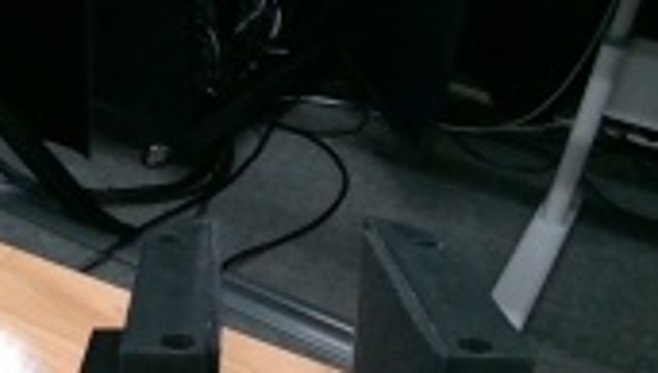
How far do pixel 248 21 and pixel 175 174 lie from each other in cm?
36.5

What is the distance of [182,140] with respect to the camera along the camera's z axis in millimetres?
1631

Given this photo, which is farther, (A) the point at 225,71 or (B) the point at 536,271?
(A) the point at 225,71

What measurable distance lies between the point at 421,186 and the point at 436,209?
0.273 feet

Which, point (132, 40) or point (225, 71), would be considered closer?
point (132, 40)

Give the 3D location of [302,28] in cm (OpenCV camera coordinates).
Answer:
(-6.9, -36.2, 198.6)

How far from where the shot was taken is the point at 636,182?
1812 mm

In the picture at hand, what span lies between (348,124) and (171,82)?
48.5 centimetres

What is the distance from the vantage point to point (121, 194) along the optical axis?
151.6cm

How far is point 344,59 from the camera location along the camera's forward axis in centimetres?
193.5

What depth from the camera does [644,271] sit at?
1.556 m

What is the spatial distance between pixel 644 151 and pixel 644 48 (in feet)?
1.759

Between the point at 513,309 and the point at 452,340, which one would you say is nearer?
the point at 452,340

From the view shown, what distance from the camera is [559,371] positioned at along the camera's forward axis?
1.310 metres

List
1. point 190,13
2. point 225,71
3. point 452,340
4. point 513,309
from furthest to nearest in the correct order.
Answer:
point 225,71
point 190,13
point 513,309
point 452,340

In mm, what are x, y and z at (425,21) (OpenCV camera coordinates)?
(162, -288, 1538)

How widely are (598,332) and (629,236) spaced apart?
0.312 meters

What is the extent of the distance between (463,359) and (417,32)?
1531 mm

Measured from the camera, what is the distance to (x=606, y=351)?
135.8cm

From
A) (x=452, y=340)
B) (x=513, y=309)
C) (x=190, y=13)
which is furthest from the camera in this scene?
(x=190, y=13)

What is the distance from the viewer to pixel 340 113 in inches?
77.22

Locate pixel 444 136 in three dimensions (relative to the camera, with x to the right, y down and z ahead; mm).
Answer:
(247, -107, 1914)

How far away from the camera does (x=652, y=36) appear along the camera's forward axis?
5.210ft
